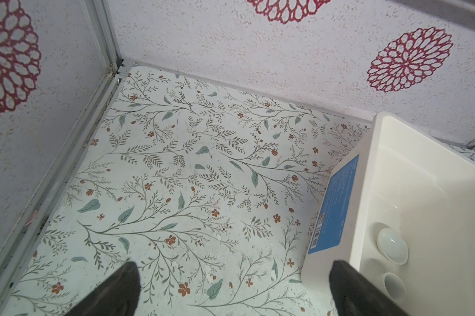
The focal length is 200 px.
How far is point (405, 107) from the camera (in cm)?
63.0
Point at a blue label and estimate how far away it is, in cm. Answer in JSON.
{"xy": [330, 222], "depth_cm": 35.7}
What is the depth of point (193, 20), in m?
0.47
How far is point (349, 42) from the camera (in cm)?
48.6
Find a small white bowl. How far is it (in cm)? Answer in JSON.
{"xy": [393, 247], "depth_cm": 42.5}
